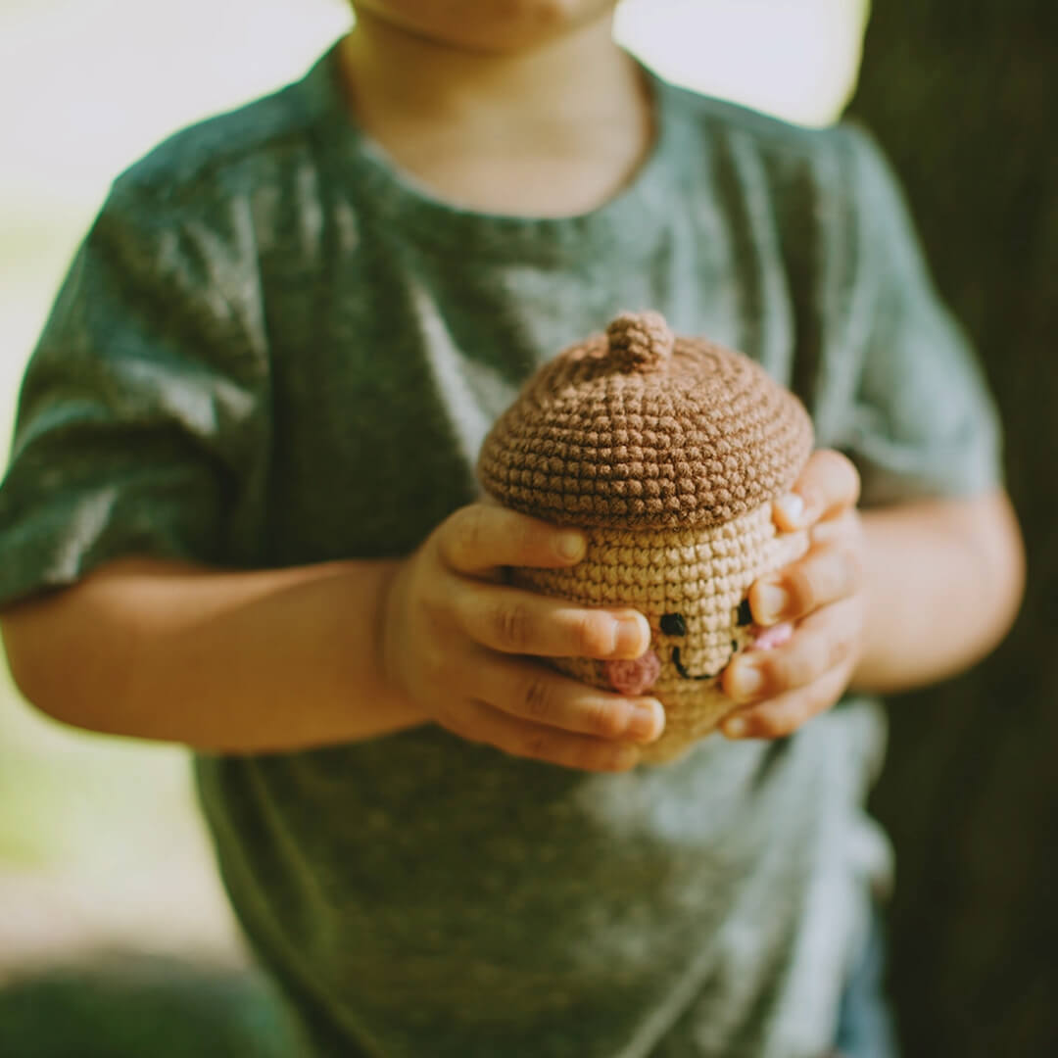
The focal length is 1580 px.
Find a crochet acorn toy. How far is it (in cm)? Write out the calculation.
Pixel: (656, 503)
Edges: (621, 315), (700, 735)
Size in pixels = √((700 - 621)² + (735 - 315)²) = 427 px
Actual size ≈ 10.5 cm
Depth = focal length · actual size / size in pixels = 1580 · 10.5 / 427 = 38.9 cm
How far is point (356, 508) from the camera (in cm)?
49.4
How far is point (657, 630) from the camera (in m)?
0.390
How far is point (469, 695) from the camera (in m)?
0.421
